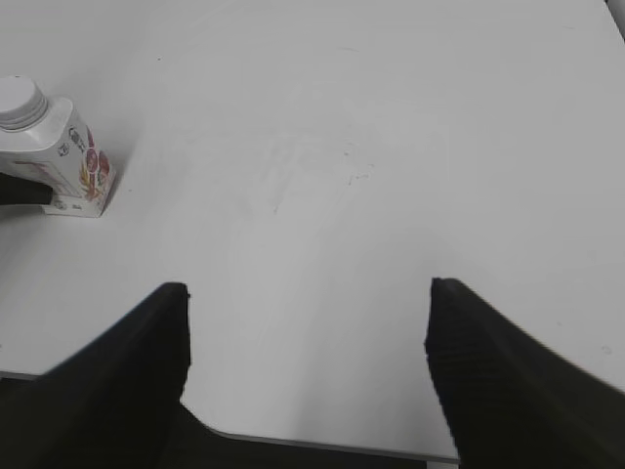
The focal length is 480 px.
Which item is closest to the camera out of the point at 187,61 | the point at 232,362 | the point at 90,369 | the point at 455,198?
the point at 90,369

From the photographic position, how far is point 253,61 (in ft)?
1.83

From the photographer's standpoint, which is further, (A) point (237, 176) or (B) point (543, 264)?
(A) point (237, 176)

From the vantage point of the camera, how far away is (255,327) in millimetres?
356

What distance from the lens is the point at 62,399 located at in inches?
2.84

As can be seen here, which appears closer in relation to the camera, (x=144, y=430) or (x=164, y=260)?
(x=144, y=430)

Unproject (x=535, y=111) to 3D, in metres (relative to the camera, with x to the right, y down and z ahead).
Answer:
(0.225, -0.107, 0.492)

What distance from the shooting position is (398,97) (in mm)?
513

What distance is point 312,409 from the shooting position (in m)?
0.32

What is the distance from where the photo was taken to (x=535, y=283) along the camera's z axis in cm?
37.3

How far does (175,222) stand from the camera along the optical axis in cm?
41.9

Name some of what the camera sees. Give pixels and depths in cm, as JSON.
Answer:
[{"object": "bottle", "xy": [69, 162], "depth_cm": 38.6}]

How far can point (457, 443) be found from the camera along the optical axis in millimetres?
104

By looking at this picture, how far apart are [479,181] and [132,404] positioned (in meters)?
0.40

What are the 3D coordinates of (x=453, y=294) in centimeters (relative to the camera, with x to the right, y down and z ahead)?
(3.1, 1.7, 10.7)

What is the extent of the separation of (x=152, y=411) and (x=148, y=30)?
596 millimetres

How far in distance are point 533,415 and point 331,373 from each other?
0.909 ft

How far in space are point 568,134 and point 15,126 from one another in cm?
47.9
